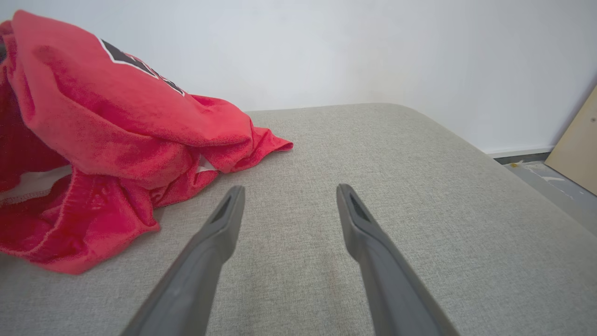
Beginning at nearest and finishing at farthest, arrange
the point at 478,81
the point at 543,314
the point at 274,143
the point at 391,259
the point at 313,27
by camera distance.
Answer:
the point at 391,259 < the point at 543,314 < the point at 274,143 < the point at 313,27 < the point at 478,81

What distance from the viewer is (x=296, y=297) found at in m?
0.162

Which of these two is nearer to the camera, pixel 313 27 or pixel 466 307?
pixel 466 307

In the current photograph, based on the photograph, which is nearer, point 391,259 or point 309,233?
point 391,259

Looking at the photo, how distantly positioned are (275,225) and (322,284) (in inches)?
2.57

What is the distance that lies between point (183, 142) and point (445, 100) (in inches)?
28.82

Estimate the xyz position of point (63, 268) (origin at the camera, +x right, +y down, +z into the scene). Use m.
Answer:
(-0.175, 0.061, 0.160)

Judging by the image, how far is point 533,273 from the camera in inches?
6.77

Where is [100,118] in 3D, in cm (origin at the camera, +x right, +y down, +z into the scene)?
(-14.0, -4.7, 15.5)

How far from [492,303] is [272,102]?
0.570 metres

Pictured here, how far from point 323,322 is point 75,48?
0.840 ft

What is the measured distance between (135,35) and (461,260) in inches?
26.56

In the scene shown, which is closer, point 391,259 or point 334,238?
point 391,259

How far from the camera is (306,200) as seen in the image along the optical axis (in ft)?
0.751

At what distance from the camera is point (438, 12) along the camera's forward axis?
52.7cm

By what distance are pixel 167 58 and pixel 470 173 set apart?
61.6 centimetres

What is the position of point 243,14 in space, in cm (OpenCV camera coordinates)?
(-12.1, -36.6, 47.9)

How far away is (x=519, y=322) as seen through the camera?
0.476ft

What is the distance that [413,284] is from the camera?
0.063 meters

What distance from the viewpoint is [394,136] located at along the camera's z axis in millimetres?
339

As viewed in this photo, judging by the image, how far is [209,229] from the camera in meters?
0.084

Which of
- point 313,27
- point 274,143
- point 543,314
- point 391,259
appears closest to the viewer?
point 391,259

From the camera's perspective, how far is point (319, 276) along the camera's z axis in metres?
0.173
